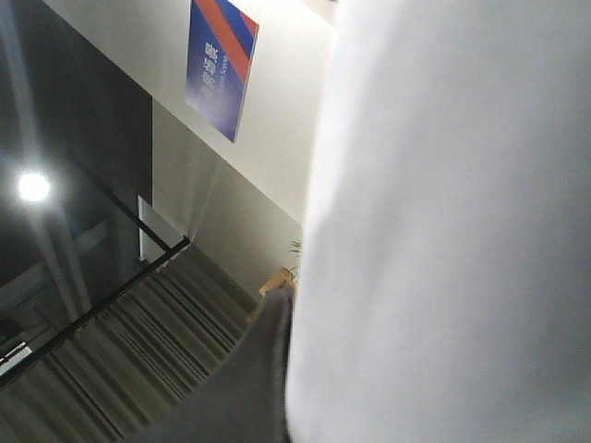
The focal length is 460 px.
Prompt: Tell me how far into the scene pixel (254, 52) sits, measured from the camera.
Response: Close to 1508 mm.

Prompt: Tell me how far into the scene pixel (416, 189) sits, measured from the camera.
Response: Close to 56 mm.

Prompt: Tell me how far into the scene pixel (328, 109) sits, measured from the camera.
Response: Close to 68 mm.

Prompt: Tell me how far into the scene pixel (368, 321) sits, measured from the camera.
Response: Close to 65 mm.

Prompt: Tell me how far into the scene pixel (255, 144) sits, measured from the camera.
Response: Close to 1780 mm.

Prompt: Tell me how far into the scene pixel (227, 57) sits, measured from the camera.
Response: Close to 1601 mm.

